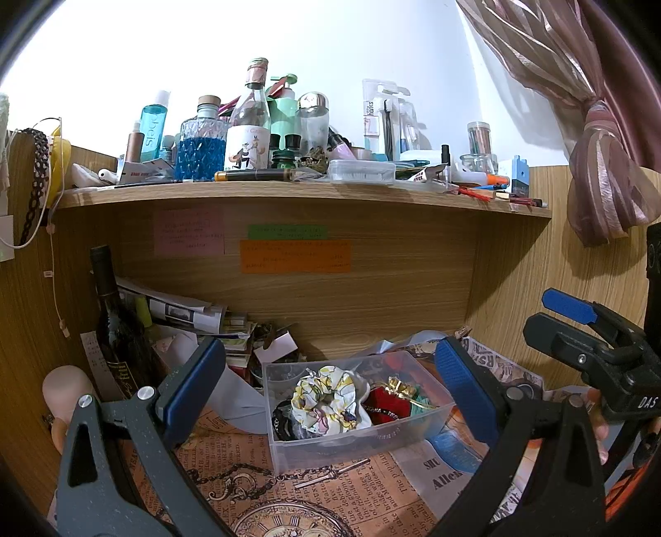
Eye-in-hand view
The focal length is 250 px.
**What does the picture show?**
A gripper is positioned around a clear bin of hair accessories beneath a cluttered wooden shelf.

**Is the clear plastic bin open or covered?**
The bin is open, with its contents showing.

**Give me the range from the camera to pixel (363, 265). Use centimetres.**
49.7 cm

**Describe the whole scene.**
A wooden corner unit has a shelf crowded with bottles, clear containers and small items, with colored paper notes stuck below it. Underneath, a clear plastic bin of hair accessories sits on a surface covered with printed paper, near a dark bottle and a pile of papers. Black gripper jaws with blue pads reach in from the front, and a shiny mauve curtain is gathered at the upper right.

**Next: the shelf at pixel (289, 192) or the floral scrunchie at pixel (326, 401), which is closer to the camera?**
The shelf

